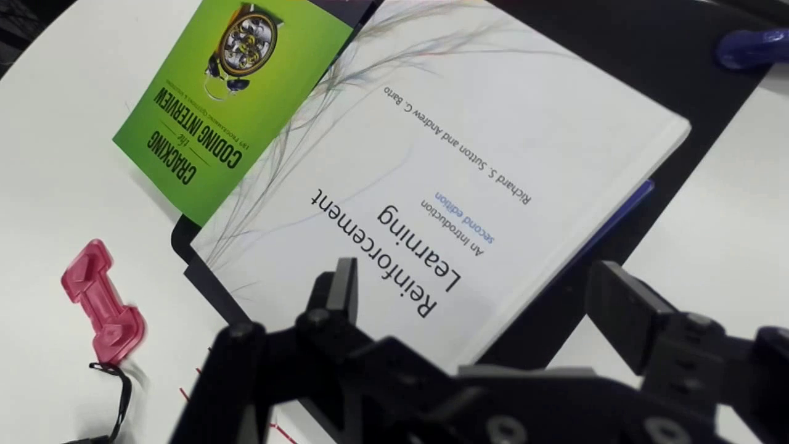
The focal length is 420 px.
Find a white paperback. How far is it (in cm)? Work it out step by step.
Position in the image: (466, 147)
Edges: (312, 93), (547, 282)
Size in the image = √((547 - 312)² + (282 - 93)²) = 302 px
Actual size ≈ 18.3 cm
Distance from the camera = focal length · actual size / size in the image = 420 · 18.3 / 302 = 25.5 cm
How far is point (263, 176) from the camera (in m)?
0.279
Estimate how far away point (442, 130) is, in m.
0.243
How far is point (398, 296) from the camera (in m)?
0.237
